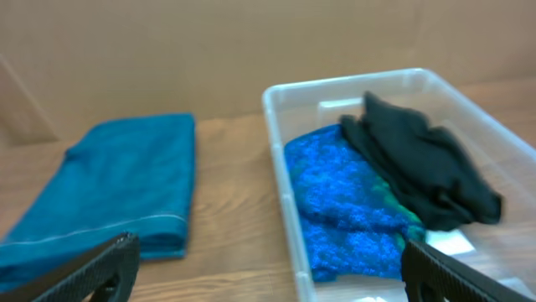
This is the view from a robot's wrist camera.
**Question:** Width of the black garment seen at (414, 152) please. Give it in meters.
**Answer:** 0.107 m

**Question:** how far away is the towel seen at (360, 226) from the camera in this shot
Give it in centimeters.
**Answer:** 32.0 cm

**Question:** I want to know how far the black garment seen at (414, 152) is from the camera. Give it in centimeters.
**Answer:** 35.6 cm

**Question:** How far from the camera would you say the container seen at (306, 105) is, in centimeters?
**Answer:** 45.3 cm

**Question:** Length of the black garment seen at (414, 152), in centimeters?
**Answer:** 23.0 cm

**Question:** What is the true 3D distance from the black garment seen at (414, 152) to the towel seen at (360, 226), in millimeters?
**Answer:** 126 mm

